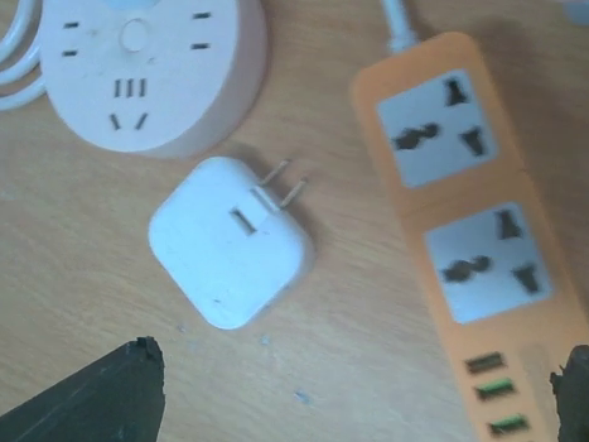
Q1. Of the two ends of the x-interval covering the plug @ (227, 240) and the orange power strip, which, left or right, is set by the orange power strip?
A1. Right

Q2. Would pulling the orange power strip to the left bring it closer to the centre of the photo?
A2. Yes

